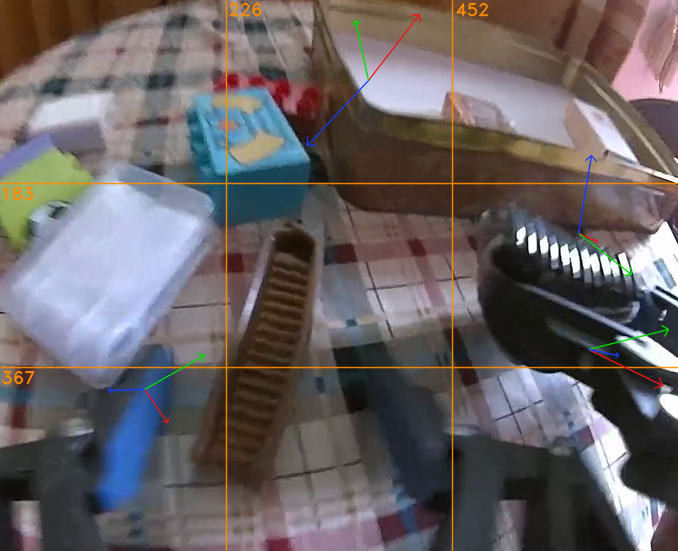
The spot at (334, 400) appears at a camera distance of 5 inches.
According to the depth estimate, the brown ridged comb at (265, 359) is 5 inches from the camera.
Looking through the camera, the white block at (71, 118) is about 6 inches away.
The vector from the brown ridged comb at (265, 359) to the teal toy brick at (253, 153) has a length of 3 inches.
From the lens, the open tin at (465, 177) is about 7 inches away.
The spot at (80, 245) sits 5 inches from the camera.
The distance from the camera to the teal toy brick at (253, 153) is 6 inches.
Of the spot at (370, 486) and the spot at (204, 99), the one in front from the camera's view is the spot at (370, 486).
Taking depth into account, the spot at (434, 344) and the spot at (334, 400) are 2 inches apart.
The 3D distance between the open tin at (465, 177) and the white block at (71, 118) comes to 8 inches.
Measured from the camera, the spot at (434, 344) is 6 inches away.
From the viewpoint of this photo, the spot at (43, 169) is 5 inches away.
